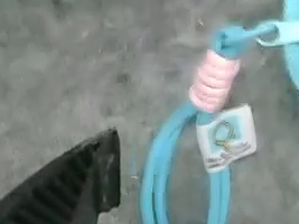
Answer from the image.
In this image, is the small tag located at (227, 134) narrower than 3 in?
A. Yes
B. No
A.
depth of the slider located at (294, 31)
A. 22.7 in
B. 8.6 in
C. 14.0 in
B.
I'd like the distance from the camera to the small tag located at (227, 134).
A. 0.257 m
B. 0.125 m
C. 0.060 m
A.
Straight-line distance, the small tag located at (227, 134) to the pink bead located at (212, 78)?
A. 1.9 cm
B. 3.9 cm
B.
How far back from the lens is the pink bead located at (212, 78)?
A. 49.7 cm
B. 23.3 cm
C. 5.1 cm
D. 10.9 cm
B.
